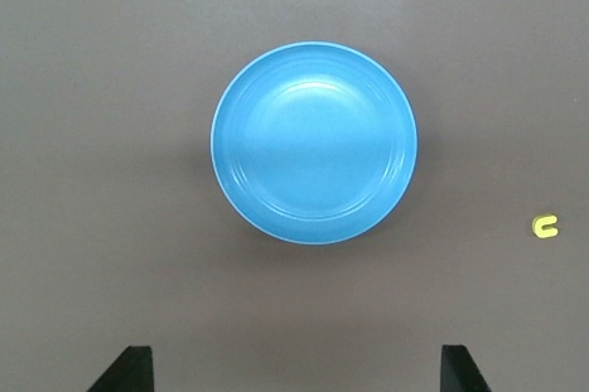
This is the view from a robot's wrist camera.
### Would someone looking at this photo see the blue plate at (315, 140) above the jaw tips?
Yes.

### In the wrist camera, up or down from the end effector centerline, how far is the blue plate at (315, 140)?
Up by 6.5 cm.

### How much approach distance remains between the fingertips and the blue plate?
32.4 cm.

